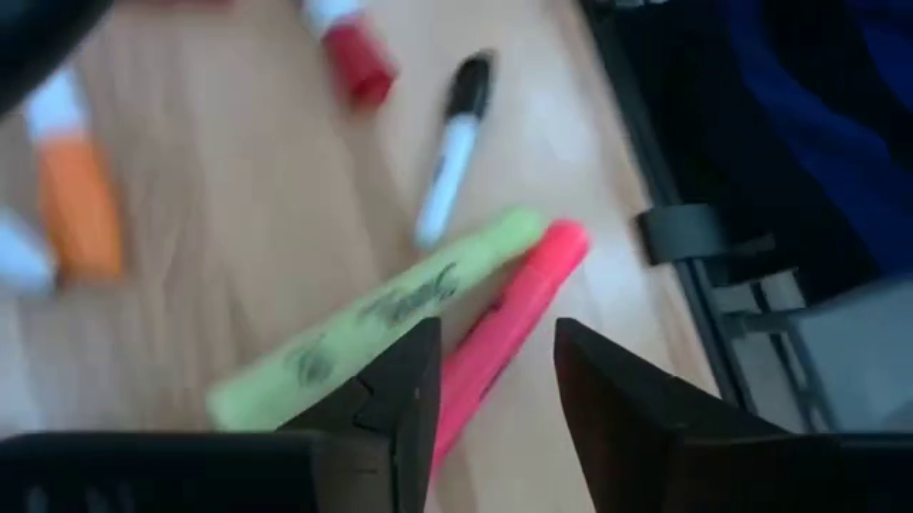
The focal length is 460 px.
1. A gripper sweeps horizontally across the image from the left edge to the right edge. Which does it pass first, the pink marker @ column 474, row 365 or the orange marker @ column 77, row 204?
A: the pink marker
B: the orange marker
B
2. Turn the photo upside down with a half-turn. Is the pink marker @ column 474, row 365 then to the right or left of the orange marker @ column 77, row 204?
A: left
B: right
A
